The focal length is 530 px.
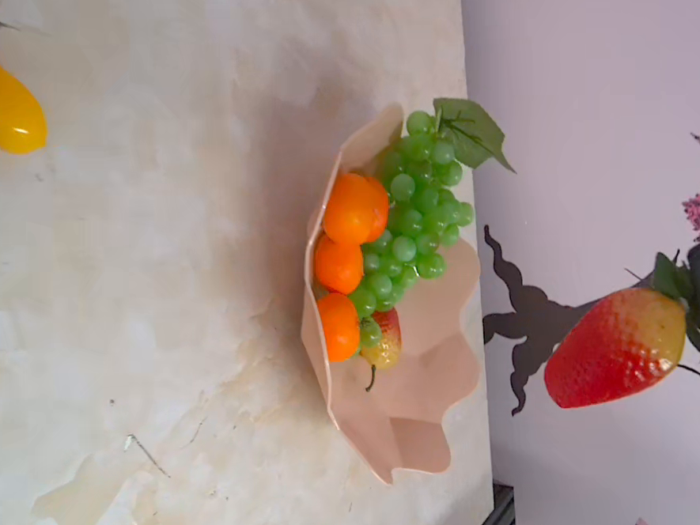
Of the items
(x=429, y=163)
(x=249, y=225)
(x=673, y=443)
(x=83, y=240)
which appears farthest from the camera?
(x=673, y=443)

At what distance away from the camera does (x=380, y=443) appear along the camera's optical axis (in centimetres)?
37.4

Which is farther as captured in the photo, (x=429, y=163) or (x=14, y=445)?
(x=429, y=163)

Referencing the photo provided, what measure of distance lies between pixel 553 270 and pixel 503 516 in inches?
12.80

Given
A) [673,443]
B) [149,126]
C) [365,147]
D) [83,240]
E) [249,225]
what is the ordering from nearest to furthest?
[83,240]
[149,126]
[249,225]
[365,147]
[673,443]

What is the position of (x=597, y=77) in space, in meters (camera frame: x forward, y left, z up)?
(0.707, -0.311, 0.214)

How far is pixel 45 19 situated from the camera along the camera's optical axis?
238 mm

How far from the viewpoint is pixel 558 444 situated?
2.384ft

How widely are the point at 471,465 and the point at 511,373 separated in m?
0.170

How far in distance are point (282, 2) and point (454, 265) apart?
241mm

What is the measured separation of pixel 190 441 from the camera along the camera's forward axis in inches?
10.93

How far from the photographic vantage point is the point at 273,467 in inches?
13.08

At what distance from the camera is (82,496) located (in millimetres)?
224

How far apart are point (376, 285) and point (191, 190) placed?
5.99 inches

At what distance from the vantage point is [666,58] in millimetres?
669

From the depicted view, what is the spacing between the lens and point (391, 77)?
528 mm

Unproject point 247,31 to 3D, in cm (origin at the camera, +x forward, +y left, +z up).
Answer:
(35.5, 6.6, 13.6)

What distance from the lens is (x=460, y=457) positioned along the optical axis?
0.608 m

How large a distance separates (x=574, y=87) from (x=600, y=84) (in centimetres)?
3.1

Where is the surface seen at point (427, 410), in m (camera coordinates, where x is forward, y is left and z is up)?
(0.437, -0.065, -0.118)

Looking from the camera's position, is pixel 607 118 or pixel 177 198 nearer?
pixel 177 198

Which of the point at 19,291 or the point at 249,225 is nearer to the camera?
the point at 19,291

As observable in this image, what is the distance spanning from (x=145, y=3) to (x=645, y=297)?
0.271m
